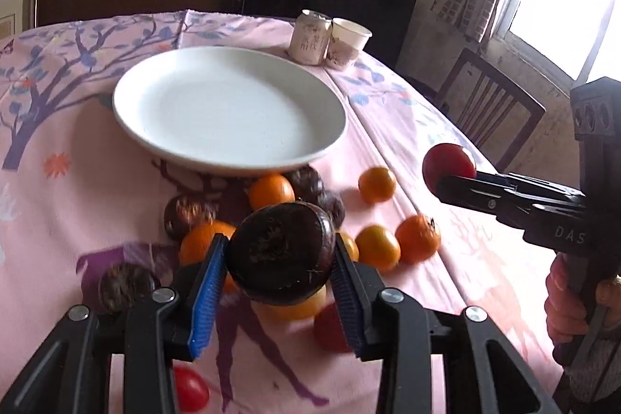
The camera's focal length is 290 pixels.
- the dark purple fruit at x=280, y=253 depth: 101 millimeters
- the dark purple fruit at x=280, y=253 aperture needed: 42 millimeters
